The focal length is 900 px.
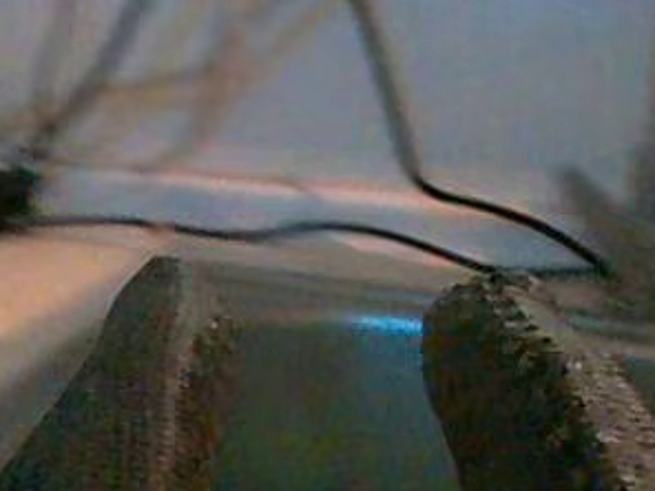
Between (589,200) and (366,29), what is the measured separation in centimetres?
16.3

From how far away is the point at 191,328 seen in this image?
87 mm

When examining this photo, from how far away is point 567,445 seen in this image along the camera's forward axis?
7.2 cm

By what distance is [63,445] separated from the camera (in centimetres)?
6.8

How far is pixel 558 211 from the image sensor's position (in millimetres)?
502

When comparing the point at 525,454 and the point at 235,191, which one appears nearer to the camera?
the point at 525,454

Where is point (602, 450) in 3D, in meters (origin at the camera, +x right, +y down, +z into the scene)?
(0.021, 0.016, 0.070)

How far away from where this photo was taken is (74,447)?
67 millimetres

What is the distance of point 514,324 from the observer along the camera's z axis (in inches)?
3.50

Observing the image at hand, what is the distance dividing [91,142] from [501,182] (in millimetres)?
266

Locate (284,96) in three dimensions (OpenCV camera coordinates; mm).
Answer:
(-27, -91, 535)

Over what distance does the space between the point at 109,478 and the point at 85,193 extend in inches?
21.45

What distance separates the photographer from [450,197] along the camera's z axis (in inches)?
19.90

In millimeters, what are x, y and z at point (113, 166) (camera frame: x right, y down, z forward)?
(-144, -53, 589)

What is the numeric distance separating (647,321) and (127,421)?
428 mm

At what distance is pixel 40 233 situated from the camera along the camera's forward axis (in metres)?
0.571

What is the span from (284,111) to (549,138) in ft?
0.515

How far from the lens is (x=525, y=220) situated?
0.488 m
